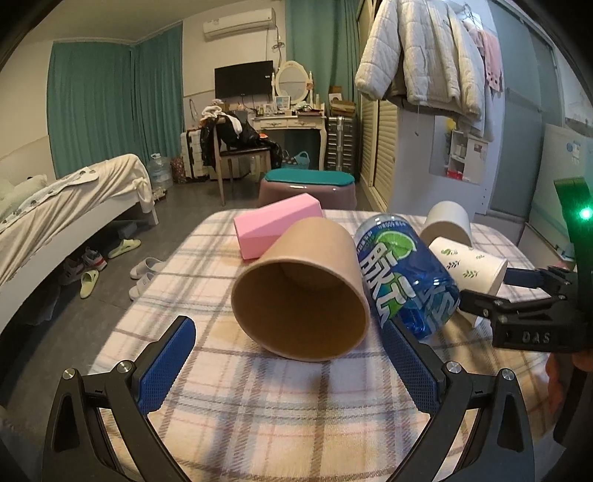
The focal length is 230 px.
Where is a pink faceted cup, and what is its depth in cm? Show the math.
Location: (276, 224)
Edge pixels: (238, 242), (315, 198)
Apparent size = √((315 − 238)² + (242 − 198)²) = 89 px
Physical size ≈ 9.9 cm
Distance from the camera = focal length × physical size ÷ apparent size = 230 × 9.9 ÷ 89 = 25.6 cm
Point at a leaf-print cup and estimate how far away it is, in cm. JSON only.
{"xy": [469, 265], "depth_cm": 15.4}
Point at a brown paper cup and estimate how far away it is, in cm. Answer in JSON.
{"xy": [302, 293], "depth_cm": 20.8}
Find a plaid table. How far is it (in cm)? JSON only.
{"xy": [297, 415], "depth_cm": 12.0}
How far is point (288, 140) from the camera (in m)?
2.31
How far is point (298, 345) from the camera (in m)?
0.16
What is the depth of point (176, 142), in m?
2.70
